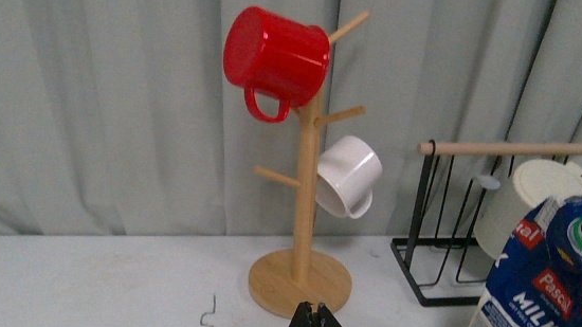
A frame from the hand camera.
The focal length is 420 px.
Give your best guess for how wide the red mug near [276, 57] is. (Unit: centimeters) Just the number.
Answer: 9.2
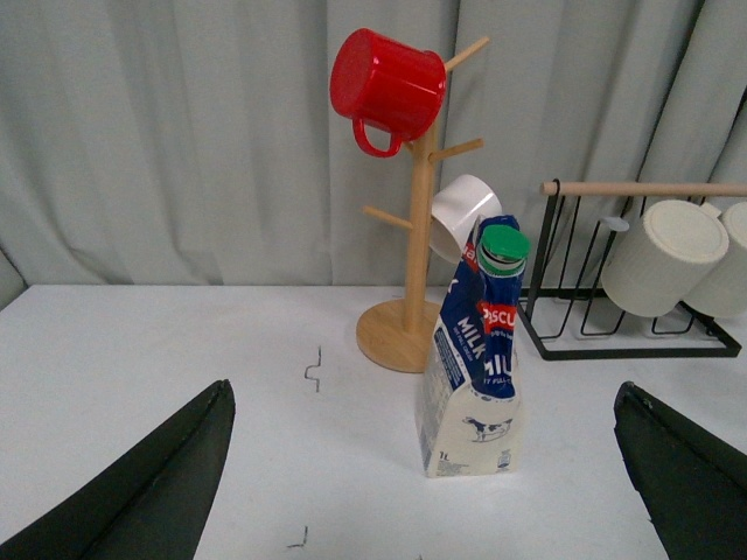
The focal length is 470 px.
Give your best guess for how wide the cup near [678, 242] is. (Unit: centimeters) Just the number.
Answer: 8.0
